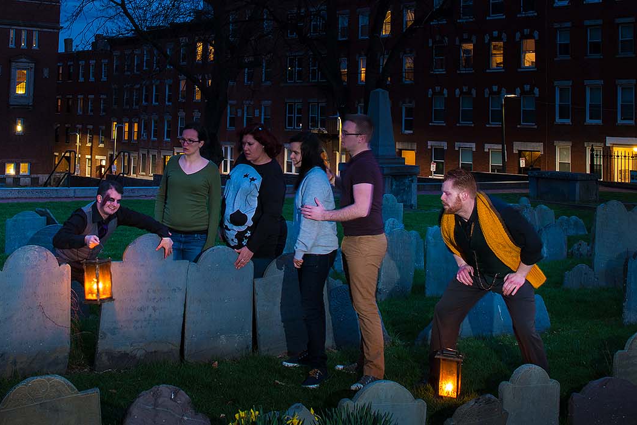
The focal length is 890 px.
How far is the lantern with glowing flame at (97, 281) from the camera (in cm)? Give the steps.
Edge pixels: (97, 258), (98, 303)
Physical span ≈ 34.3 cm
Span in the image = √((98 - 97)² + (303 - 258)²) = 45 px
Distance = focal length · physical span / span in the image = 890 · 34.3 / 45 = 678.4 cm
